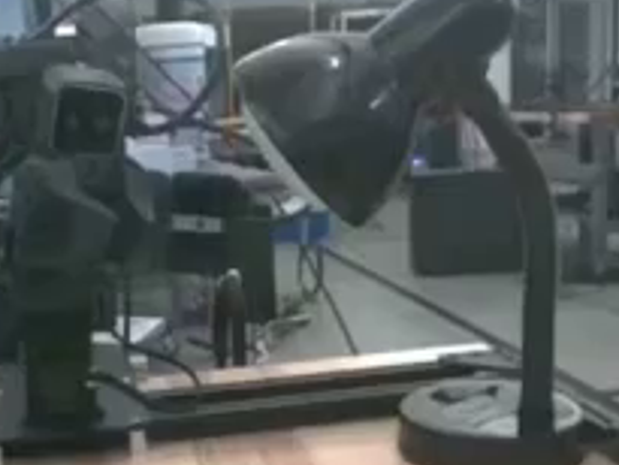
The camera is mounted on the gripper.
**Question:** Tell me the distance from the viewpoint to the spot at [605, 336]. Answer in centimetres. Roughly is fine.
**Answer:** 377 centimetres

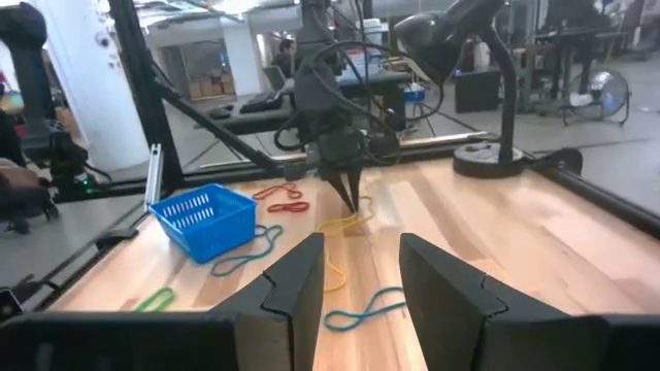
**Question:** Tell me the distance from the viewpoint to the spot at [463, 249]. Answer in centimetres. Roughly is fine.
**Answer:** 41 centimetres

